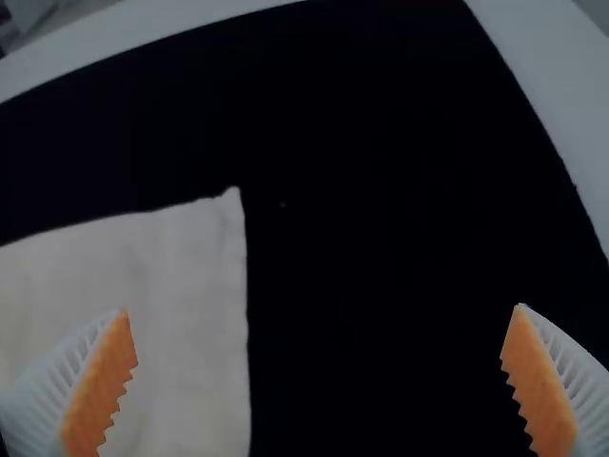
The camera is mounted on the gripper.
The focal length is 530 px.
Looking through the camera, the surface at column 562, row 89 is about 48 cm away.
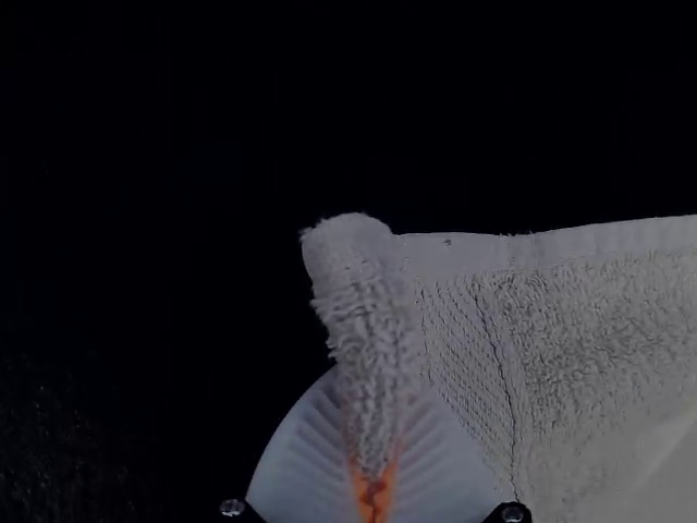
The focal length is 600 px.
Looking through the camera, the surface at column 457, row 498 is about 9 cm away.
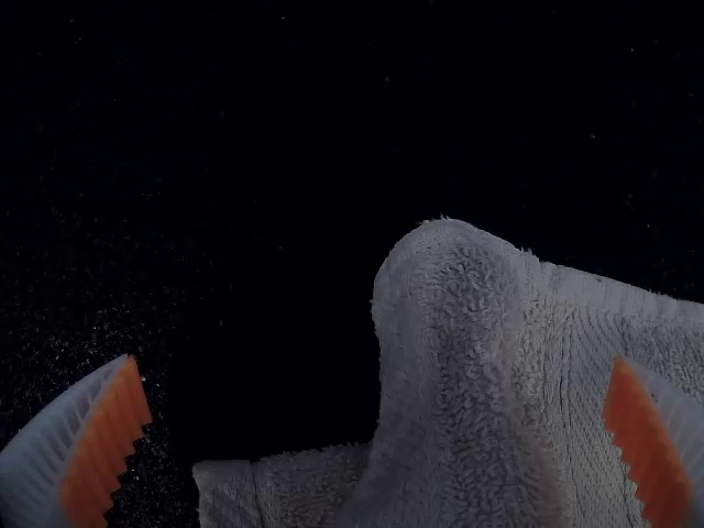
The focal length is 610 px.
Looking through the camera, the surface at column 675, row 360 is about 14 cm away.
